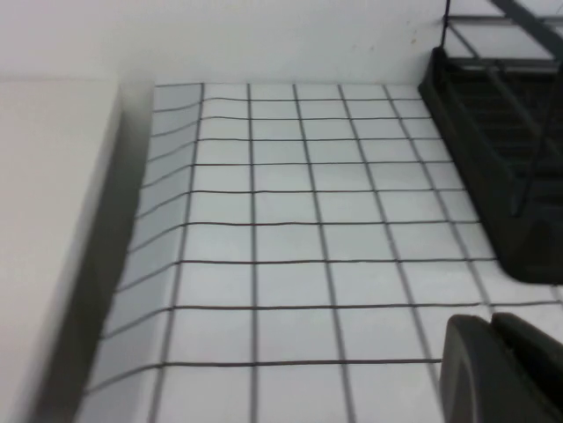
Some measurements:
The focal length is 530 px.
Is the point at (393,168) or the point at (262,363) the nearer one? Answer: point at (262,363)
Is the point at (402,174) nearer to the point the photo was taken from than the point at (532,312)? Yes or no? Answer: No
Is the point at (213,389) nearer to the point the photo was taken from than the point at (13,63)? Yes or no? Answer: Yes
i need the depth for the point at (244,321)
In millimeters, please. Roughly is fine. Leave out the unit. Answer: 290
